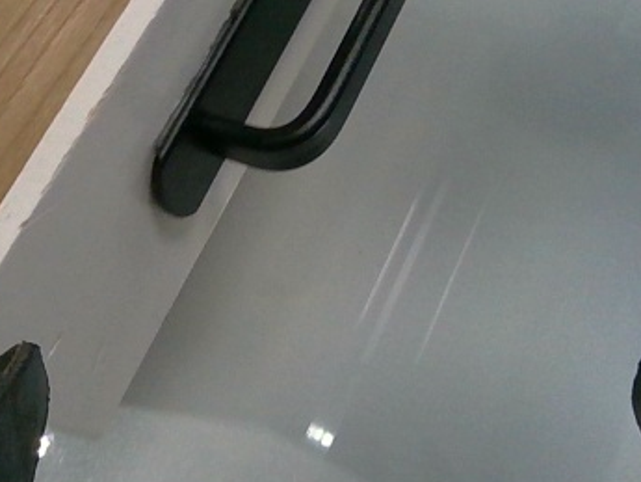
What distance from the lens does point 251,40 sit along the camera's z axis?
0.602ft

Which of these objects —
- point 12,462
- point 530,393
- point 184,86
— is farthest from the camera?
point 530,393

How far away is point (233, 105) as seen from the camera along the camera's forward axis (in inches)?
7.19

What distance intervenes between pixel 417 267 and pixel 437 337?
0.112ft

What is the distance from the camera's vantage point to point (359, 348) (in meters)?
0.334

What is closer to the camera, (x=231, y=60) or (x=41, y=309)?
(x=41, y=309)

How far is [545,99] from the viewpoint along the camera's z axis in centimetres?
36.7

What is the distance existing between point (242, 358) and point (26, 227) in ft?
0.680

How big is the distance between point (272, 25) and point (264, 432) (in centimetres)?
19.6

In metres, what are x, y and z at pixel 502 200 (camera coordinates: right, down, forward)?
(0.084, -0.019, 0.351)

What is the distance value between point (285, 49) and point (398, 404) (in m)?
0.182

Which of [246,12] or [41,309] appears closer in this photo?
[41,309]

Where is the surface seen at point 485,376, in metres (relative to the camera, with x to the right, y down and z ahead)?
(0.069, 0.057, 0.321)

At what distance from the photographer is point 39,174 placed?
0.144 meters

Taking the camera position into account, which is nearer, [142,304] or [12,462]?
[12,462]

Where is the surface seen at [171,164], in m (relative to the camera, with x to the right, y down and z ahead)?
(-0.035, -0.018, 0.174)

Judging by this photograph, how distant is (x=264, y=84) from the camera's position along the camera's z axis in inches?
7.43

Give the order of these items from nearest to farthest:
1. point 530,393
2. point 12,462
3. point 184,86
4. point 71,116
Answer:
1. point 12,462
2. point 71,116
3. point 184,86
4. point 530,393

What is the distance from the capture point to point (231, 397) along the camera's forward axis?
33.5 centimetres

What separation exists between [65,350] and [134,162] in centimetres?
4.6

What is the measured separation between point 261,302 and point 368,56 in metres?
0.187

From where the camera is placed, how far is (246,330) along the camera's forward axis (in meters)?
0.346

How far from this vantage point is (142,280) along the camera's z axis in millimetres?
186
